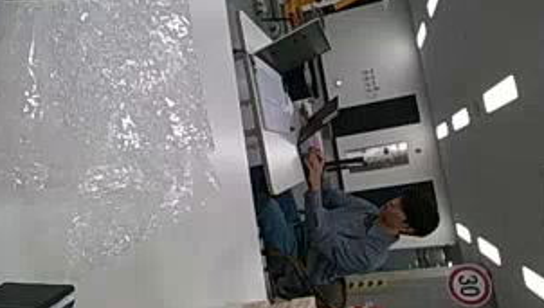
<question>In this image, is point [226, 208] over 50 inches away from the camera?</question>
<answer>no</answer>
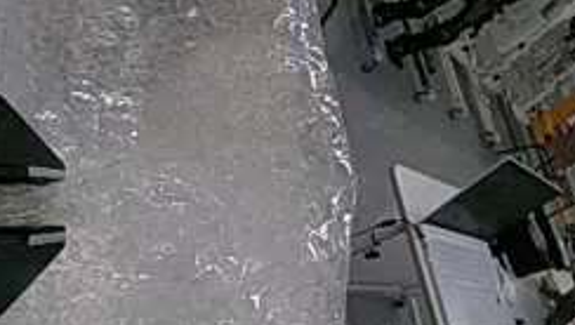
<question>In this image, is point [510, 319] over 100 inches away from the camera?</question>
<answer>no</answer>
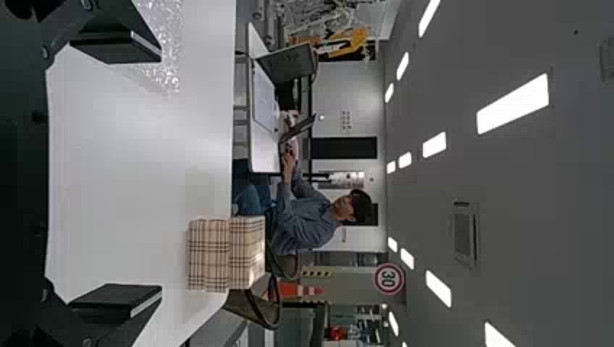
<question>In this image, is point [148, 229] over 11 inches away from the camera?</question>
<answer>yes</answer>
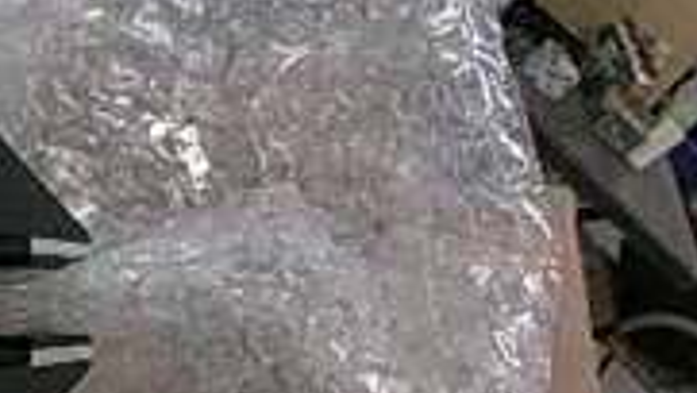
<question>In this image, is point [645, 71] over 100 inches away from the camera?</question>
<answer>no</answer>
